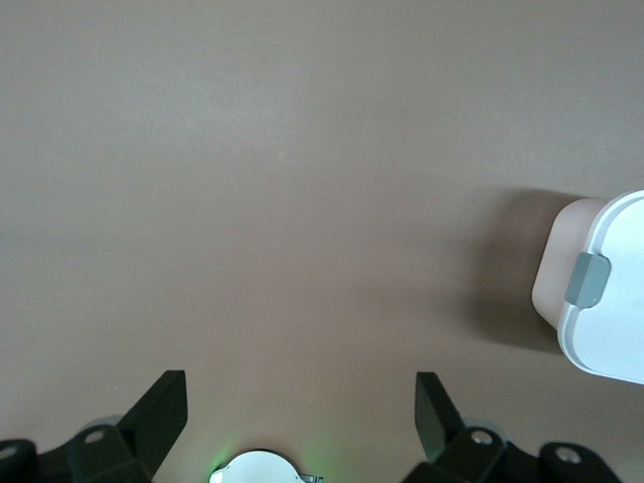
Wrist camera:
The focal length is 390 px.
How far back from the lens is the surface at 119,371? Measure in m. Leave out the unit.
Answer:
0.631
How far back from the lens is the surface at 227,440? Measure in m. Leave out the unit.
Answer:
0.647
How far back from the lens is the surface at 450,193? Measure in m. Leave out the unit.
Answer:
0.565
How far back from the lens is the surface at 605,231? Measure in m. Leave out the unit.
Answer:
0.421
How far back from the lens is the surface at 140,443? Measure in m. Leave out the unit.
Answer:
0.116
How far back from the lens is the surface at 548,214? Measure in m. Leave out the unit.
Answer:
0.565
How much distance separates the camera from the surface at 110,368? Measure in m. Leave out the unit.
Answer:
0.631
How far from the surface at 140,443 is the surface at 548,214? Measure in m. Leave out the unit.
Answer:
0.598
